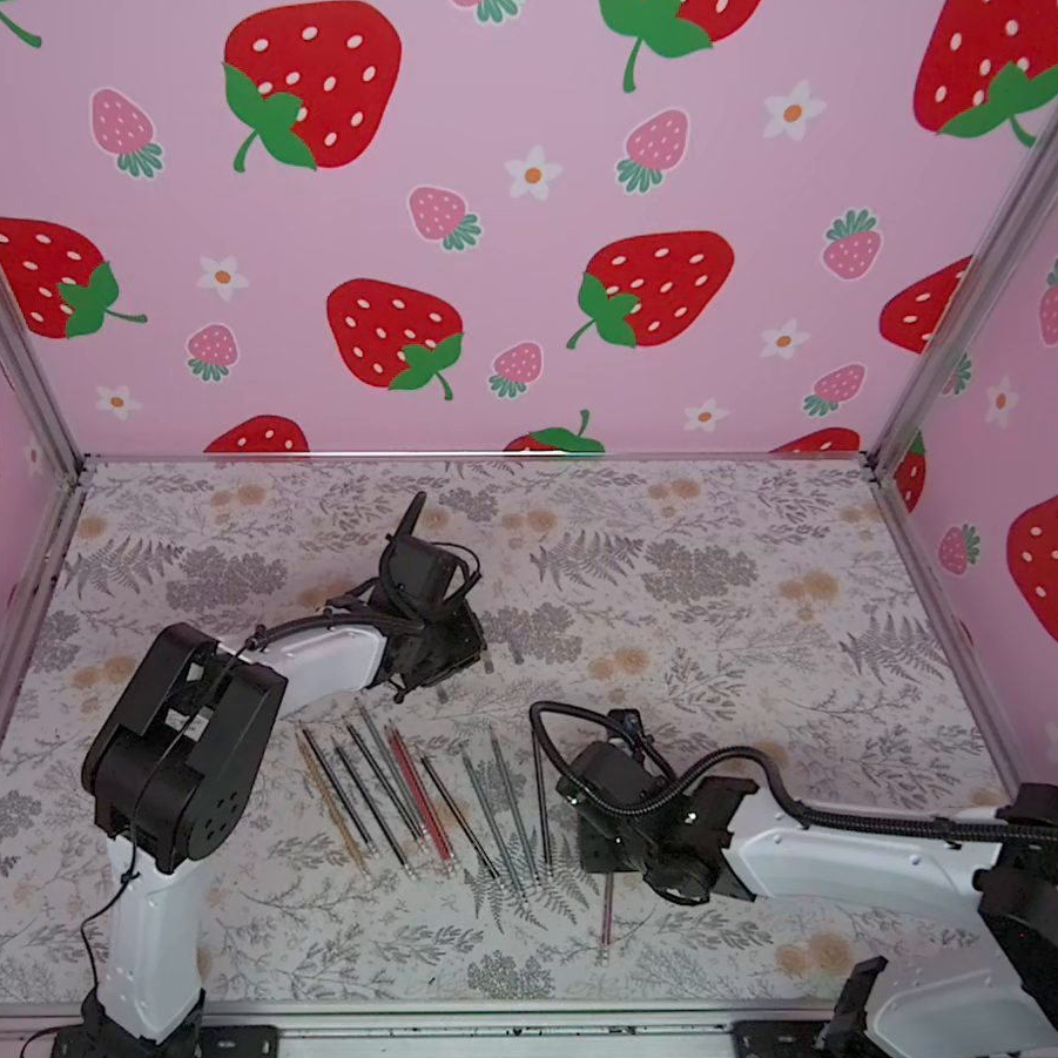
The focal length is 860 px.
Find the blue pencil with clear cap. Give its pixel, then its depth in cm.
(410, 807), 91.2 cm
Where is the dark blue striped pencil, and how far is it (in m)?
(336, 746), 0.962 m
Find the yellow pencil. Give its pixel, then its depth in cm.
(311, 759), 94.7 cm
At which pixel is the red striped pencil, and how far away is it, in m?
(442, 836), 0.888 m
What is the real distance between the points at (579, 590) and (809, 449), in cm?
45.4
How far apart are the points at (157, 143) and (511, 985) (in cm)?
93.5
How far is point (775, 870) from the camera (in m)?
0.586
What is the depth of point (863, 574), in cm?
111.7
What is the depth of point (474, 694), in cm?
100.0
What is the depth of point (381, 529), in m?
1.167
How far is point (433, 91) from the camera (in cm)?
88.6
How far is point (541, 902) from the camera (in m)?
0.851
